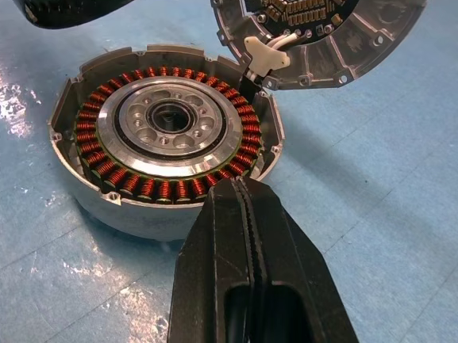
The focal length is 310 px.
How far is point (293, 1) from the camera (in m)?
0.130
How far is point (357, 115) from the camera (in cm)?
19.7
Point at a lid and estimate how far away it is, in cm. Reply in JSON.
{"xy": [358, 9], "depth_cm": 11.2}
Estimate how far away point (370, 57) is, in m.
0.113
